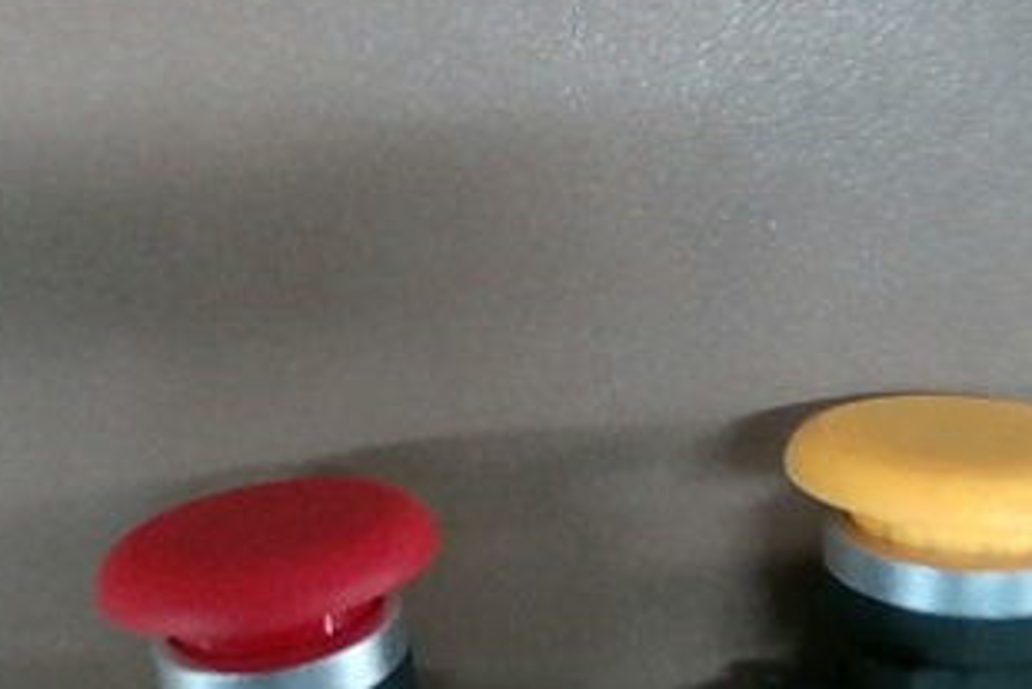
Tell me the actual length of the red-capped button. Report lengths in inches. 1.5 in
